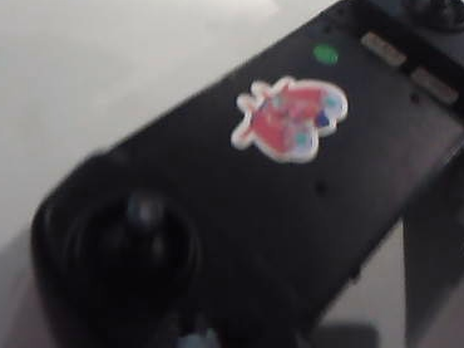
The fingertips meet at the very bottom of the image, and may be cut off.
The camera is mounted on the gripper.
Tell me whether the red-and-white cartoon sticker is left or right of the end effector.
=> Confirmed: right.
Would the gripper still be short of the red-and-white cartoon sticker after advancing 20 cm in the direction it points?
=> nope
